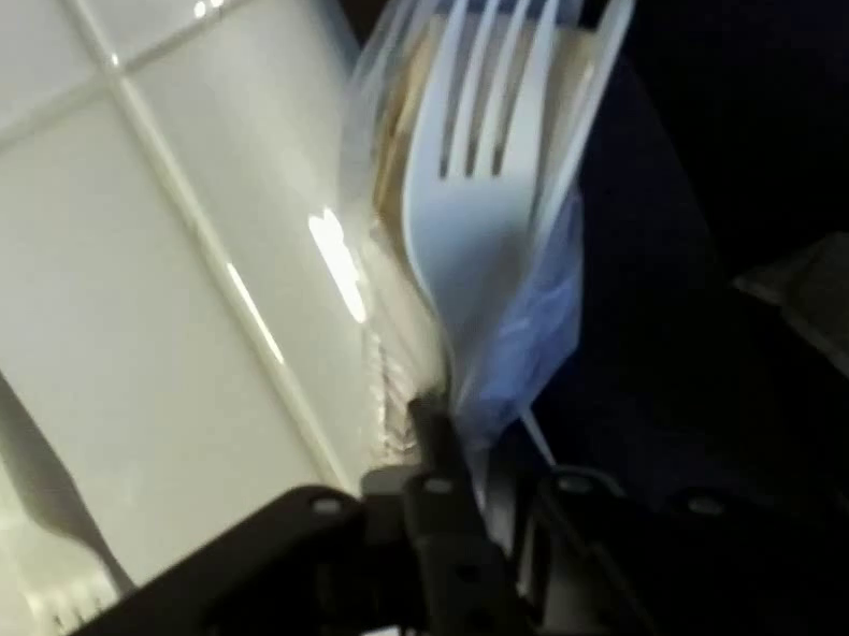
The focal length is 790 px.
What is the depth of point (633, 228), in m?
0.492
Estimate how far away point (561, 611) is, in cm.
11.6
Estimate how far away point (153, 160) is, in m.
0.193
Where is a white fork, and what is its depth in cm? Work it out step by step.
Position in the image: (469, 201)
Edges: (406, 168), (538, 182)
Apparent span = sqrt((538 - 406)^2 + (182 - 168)^2) = 133 px
Actual span ≈ 2.6 cm
Depth = focal length * actual span / apparent span = 790 * 2.6 / 133 = 15.4 cm
